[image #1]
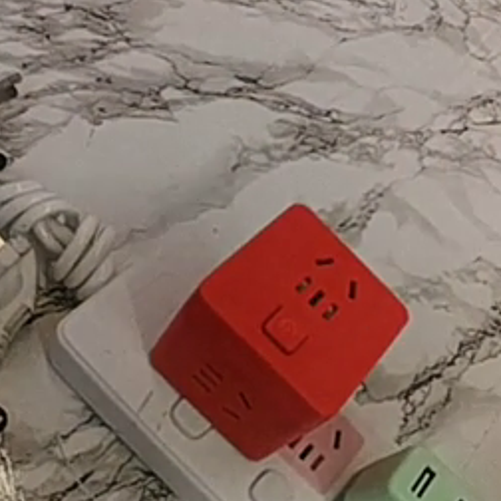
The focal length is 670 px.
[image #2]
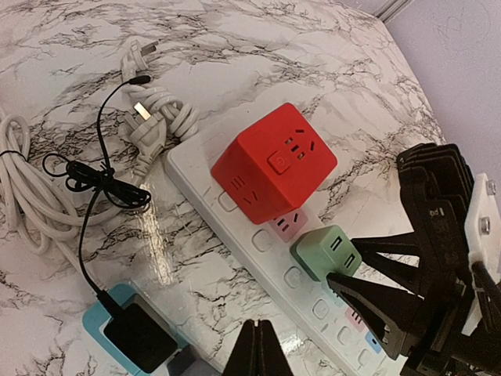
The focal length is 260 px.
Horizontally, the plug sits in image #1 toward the left.
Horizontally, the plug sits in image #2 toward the left.
